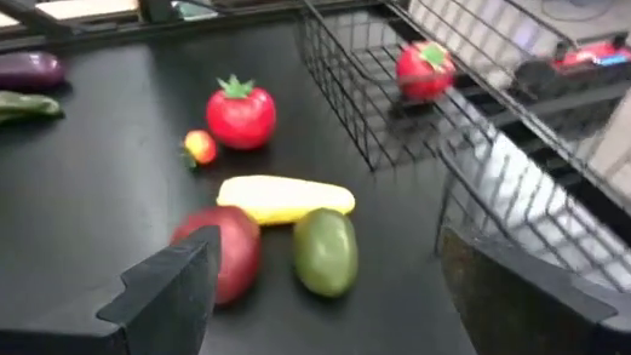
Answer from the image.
Input: Estimate depth: point x=592, y=308. [m] Tell me briefly.
Output: Estimated at 0.063 metres.
Input: What's nearer the camera in this picture, point x=15, y=166 or point x=338, y=13? Tell me briefly.
Output: Point x=15, y=166.
Input: how far point x=338, y=13 from point x=554, y=87
[m] Tell me briefly.
Output: Around 1.147 metres.
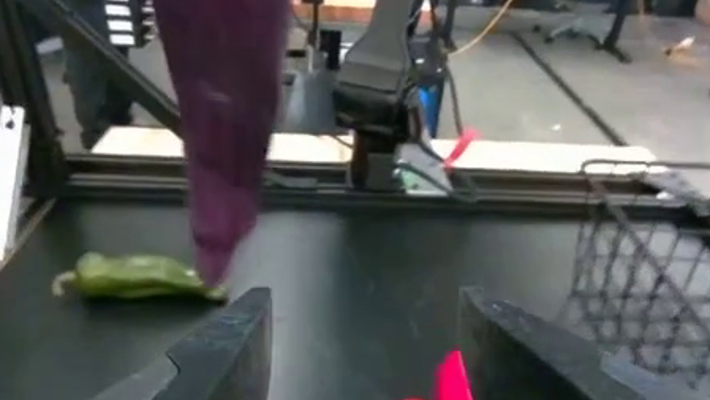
Input: Estimate depth: point x=24, y=309. [m] Tell me briefly.
Output: Estimated at 0.409 metres.
Input: What's nearer the camera in this picture, point x=400, y=21 or point x=185, y=298? Tell me briefly.
Output: Point x=185, y=298.
Input: how far point x=373, y=26 from point x=555, y=169
[m] Tell me briefly.
Output: Around 0.306 metres.
